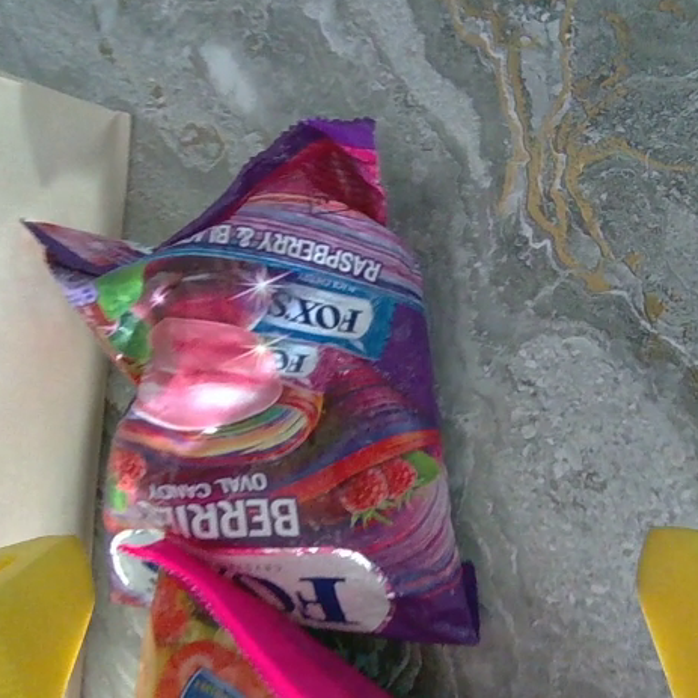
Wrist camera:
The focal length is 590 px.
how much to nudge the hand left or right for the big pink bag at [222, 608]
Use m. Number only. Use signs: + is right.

-0.037

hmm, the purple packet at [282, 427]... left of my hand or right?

left

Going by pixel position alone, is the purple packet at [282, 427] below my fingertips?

no

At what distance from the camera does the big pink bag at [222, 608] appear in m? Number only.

0.156

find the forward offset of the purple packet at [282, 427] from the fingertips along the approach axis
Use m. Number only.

0.068

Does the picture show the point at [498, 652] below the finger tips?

yes

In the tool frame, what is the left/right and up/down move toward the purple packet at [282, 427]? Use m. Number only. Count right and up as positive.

(-0.022, -0.020)

